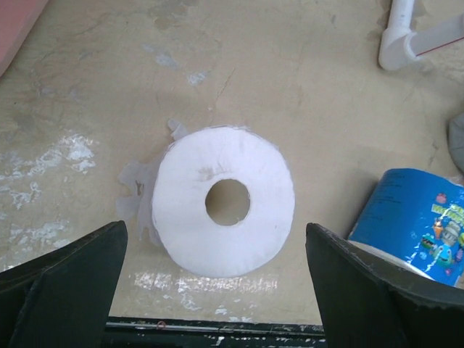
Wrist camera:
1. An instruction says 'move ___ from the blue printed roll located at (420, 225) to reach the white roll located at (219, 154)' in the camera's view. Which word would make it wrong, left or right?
right
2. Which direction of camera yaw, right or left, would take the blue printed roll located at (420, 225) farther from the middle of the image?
left
